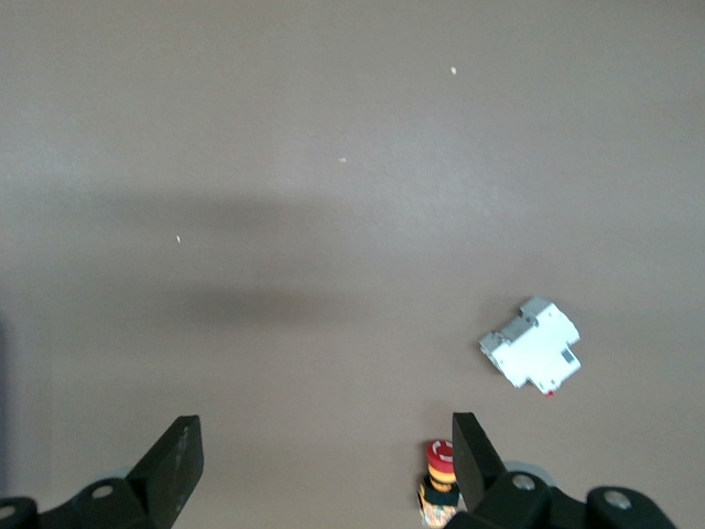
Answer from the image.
Q1. Give me the depth of the point at (492,301).
A. 16 inches
B. 10 inches
C. 45 inches
D. 27 inches
A1. A.

Q2. What's the depth of the red-capped button at pixel (441,475) in this frame?
A. 9 inches
B. 3 inches
C. 16 inches
D. 6 inches
A2. C.

Q3. Need depth of the point at (217,227) from the camera.
A. 25 inches
B. 15 inches
C. 42 inches
D. 9 inches
A3. B.

Q4. How much is the distance from the white breaker at pixel (530,343) to the red-capped button at pixel (441,475)?
A. 16 inches
B. 6 inches
C. 25 inches
D. 10 inches
A4. B.

Q5. What's the camera's distance to the white breaker at pixel (530,343)?
A. 9 inches
B. 15 inches
A5. B.

Q6. What distance is there between the point at (578,449) and the point at (534,304)?
A. 7 inches
B. 4 inches
C. 2 inches
D. 1 inch
A6. A.

Q7. Please estimate how far the point at (217,227) lies from the point at (513,272).
A. 11 inches
B. 5 inches
A7. A.

Q8. Find the depth of the point at (513,272).
A. 16 inches
B. 33 inches
A8. A.

